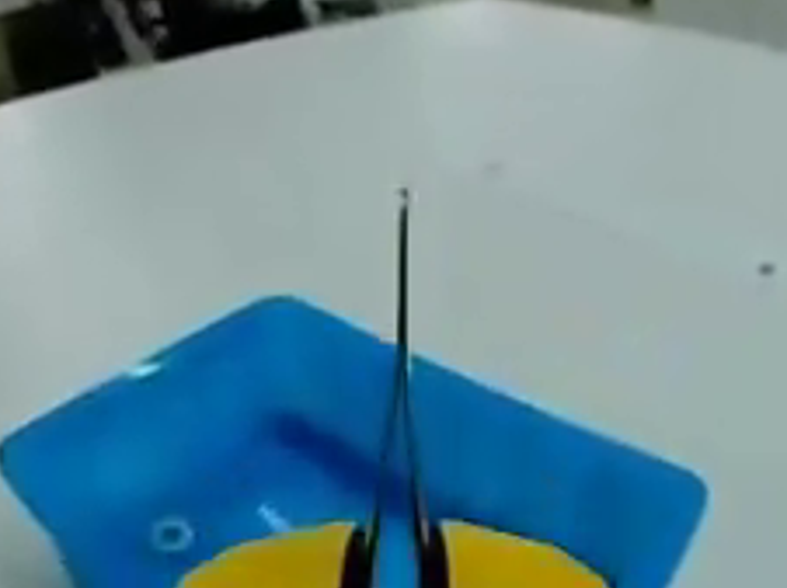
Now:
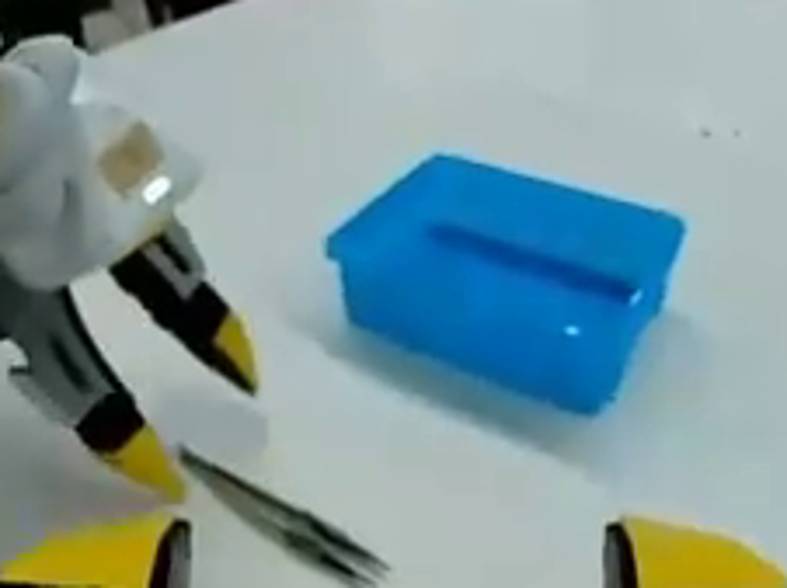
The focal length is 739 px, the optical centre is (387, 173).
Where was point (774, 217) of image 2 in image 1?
out of view
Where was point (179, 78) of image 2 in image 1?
[75, 141]
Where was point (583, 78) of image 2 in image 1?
[596, 177]
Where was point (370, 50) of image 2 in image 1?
[318, 123]
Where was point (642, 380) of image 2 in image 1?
out of view
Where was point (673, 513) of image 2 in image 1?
out of view
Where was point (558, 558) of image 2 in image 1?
out of view
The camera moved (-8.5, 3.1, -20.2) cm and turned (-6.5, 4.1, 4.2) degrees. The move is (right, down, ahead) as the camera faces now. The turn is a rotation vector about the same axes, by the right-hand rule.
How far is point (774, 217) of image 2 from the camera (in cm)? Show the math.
Same point in image 1: out of view, so can't triangulate
Depth ≈ 46.6 cm
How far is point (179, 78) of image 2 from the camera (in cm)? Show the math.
Same point in image 1: (75, 141)
Lens distortion: too large to triangulate
Depth ≈ 75.7 cm
